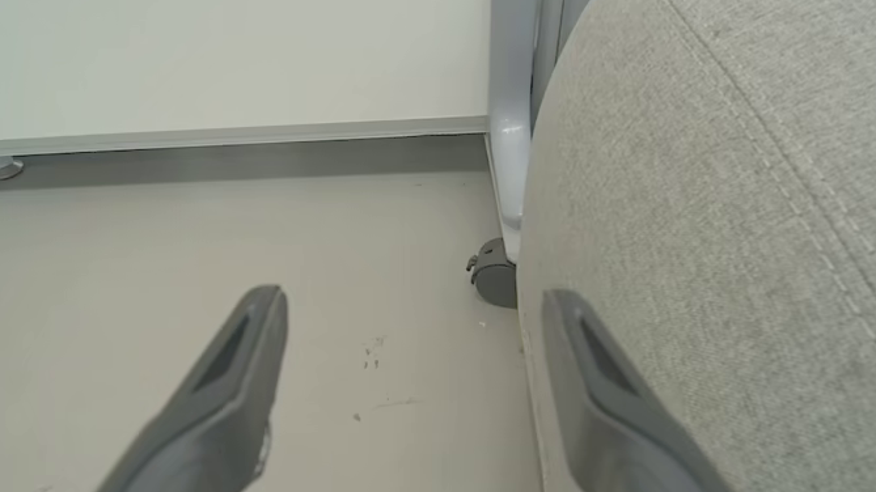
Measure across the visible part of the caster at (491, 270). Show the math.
Actual span ≈ 5.8 cm
Edge pixels: (481, 249), (510, 308)
Span in pixels = √((510 − 481)² + (308 − 249)²) = 66 px
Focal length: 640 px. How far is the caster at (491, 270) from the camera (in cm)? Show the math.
Depth = focal length × actual span / span in pixels = 640 × 5.8 / 66 = 56.2 cm
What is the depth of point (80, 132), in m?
0.69
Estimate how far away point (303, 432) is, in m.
0.50
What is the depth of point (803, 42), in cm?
19.6
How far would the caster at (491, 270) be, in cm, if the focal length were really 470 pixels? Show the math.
Depth = focal length × actual span / span in pixels = 470 × 5.8 / 66 = 41.3 cm
